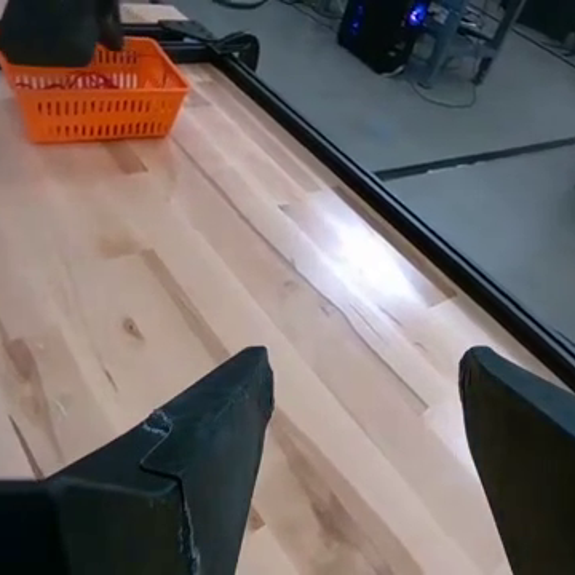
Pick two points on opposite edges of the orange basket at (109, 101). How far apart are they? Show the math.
Real span ≈ 14.4 cm
Opposite edges: (9, 86), (186, 94)
Span in the image = √((186 − 9)² + (94 − 86)²) = 177 px
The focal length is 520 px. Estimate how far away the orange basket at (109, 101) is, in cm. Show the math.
Distance from the camera = focal length × real span / span in the image = 520 × 14.4 / 177 = 42.3 cm
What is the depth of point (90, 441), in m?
0.284
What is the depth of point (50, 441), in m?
0.278
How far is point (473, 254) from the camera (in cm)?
204.1
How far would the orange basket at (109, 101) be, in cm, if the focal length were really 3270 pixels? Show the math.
Distance from the camera = focal length × real span / span in the image = 3270 × 14.4 / 177 = 266.0 cm
